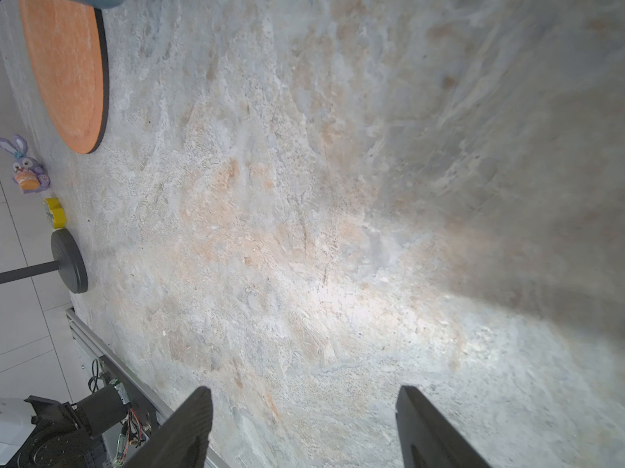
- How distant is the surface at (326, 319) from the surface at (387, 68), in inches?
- The segment joining the surface at (387, 68) and the surface at (326, 319) has a length of 5.3in.
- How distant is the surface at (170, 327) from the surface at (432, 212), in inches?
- The segment joining the surface at (432, 212) and the surface at (170, 327) has a length of 12.4in.
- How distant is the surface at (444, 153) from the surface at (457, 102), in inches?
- The segment joining the surface at (457, 102) and the surface at (444, 153) has a length of 0.7in.
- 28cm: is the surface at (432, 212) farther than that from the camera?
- no
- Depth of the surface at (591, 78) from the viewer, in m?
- Relative to the camera, the surface at (591, 78) sits at a depth of 0.087m.
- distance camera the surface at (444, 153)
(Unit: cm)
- The surface at (444, 153) is at a depth of 11.4cm.
